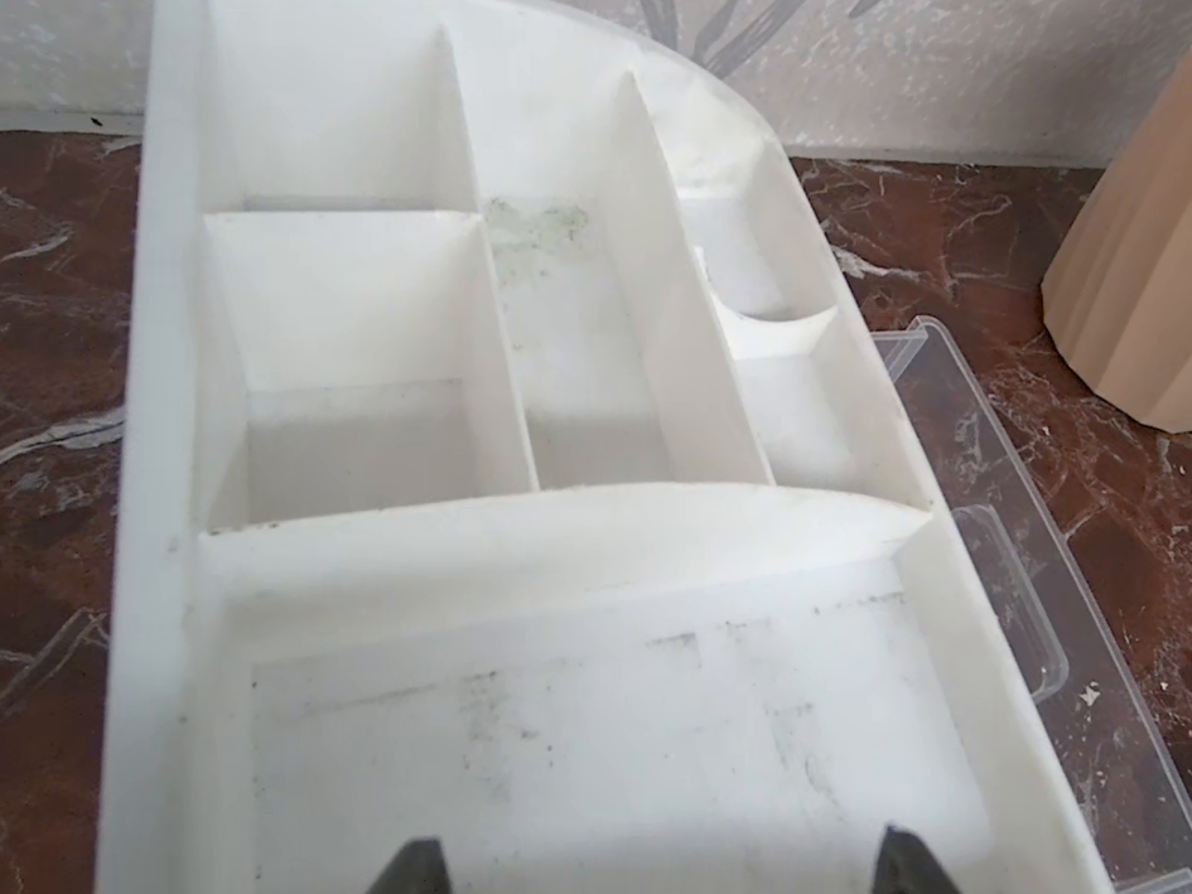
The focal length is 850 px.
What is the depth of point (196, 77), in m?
0.174
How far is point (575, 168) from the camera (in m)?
0.251
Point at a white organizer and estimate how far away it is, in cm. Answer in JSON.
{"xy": [551, 594], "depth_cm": 18.3}
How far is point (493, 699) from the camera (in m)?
0.178
